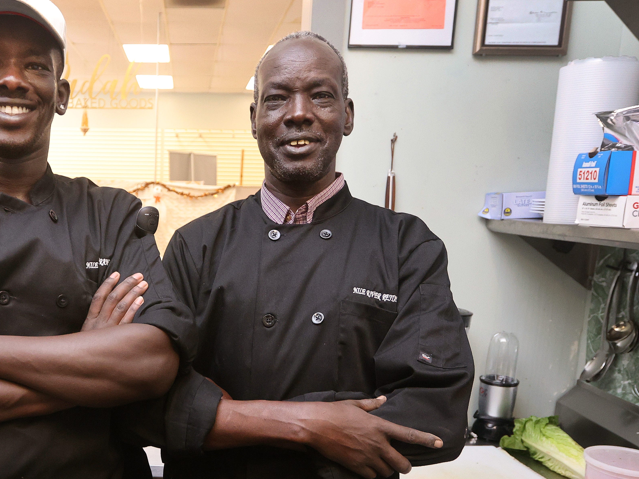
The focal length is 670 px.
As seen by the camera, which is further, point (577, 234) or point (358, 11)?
point (358, 11)

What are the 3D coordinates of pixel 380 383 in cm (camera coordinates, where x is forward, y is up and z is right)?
(121, -25, 10)

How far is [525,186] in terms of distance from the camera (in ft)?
7.40

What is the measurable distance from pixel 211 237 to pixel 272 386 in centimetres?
31

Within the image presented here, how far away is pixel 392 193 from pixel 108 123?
278 inches

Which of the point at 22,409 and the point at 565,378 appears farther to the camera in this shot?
the point at 565,378

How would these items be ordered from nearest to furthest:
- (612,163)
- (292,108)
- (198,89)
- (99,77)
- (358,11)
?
(292,108) < (612,163) < (358,11) < (99,77) < (198,89)

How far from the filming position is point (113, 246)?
1124 mm

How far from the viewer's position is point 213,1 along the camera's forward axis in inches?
200

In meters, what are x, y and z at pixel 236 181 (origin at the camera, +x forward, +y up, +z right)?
(8.39, 0.72, -1.08)

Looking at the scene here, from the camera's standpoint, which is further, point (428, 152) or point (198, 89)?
point (198, 89)

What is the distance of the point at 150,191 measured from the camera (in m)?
3.53

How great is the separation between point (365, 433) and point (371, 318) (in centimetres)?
23

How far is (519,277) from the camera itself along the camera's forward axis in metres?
2.26

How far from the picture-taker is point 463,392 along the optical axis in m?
1.18

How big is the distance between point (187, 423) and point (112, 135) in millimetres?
8000

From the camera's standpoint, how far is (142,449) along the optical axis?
114cm

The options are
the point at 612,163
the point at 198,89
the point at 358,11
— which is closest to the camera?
the point at 612,163

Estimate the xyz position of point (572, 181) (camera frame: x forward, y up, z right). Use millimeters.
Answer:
(1844, 128, 577)

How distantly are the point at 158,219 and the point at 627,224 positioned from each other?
0.98 metres

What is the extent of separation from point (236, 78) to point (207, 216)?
23.1 feet

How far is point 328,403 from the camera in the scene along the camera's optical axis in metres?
1.10

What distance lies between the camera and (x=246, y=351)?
1192mm
